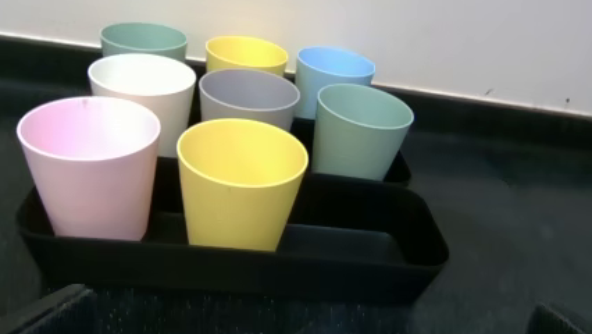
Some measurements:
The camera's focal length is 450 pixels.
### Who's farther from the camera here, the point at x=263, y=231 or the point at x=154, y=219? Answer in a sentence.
The point at x=154, y=219 is the more distant one.

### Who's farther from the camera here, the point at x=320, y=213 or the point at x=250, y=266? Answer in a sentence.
The point at x=320, y=213 is the more distant one.

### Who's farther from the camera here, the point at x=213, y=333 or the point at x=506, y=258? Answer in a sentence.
The point at x=506, y=258 is the more distant one.

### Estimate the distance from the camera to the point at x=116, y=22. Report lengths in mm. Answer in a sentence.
It's 452mm away.

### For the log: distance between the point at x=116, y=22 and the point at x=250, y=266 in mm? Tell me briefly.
Close to 312mm.

